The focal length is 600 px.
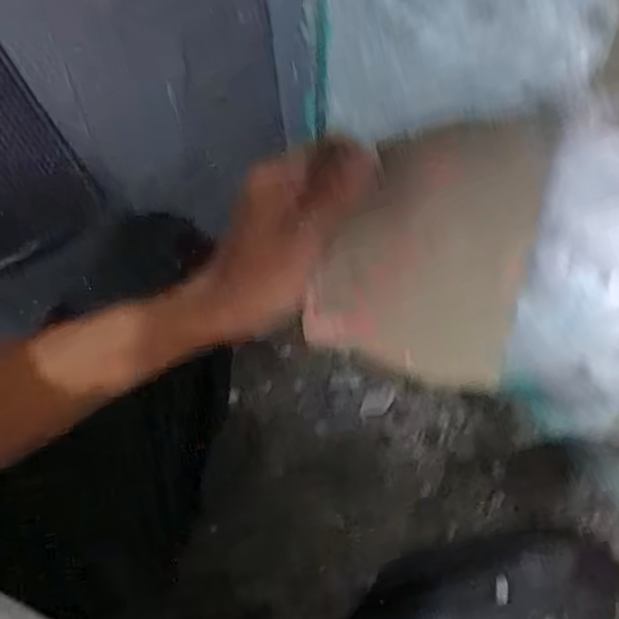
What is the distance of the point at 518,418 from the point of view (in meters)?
0.81

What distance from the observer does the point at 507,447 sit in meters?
0.80

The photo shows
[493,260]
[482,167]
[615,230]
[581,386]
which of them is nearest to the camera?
[482,167]

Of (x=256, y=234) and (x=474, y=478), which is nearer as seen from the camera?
(x=256, y=234)

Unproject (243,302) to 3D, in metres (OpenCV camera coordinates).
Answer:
(-0.041, -0.004, 0.369)

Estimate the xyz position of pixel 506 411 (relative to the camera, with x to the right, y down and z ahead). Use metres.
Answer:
(0.269, 0.139, 0.815)

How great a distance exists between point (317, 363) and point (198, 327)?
498 mm

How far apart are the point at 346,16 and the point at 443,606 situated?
50.7cm

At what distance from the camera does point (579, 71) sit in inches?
15.37

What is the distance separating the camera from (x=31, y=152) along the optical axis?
0.52m

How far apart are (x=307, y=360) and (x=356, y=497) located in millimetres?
202

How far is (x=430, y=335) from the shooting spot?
39.4 cm

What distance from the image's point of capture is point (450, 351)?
1.313 ft

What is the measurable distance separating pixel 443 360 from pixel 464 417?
45.3 cm

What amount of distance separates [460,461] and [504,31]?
0.56 m

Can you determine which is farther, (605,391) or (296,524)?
(296,524)

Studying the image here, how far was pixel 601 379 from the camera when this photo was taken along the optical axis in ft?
2.01

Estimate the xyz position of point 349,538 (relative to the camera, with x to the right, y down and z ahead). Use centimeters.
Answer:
(5.2, 29.6, 77.1)

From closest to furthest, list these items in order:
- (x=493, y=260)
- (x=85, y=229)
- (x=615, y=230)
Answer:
1. (x=493, y=260)
2. (x=615, y=230)
3. (x=85, y=229)

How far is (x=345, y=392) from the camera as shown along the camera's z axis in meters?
0.85

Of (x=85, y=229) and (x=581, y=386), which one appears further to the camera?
(x=581, y=386)

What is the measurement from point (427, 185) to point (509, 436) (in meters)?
0.57

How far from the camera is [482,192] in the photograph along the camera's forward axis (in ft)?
1.07
